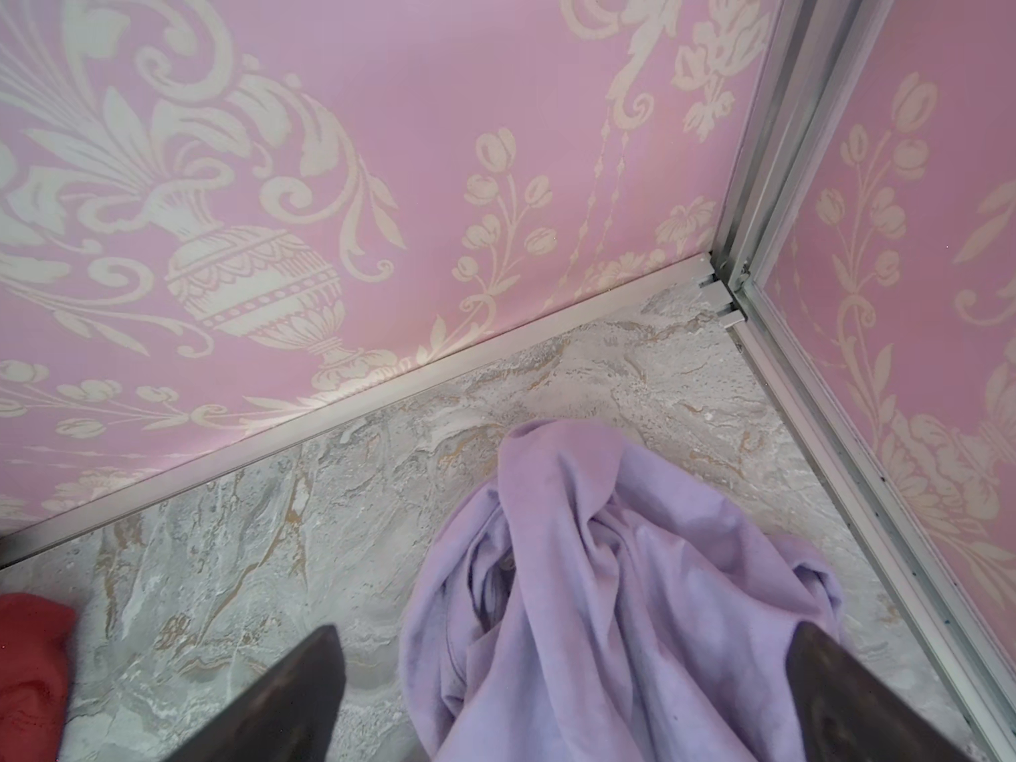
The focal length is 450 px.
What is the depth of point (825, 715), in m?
0.080
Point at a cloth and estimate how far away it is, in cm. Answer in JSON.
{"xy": [608, 609], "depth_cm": 19.2}
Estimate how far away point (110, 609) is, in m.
0.308
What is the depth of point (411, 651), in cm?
21.9
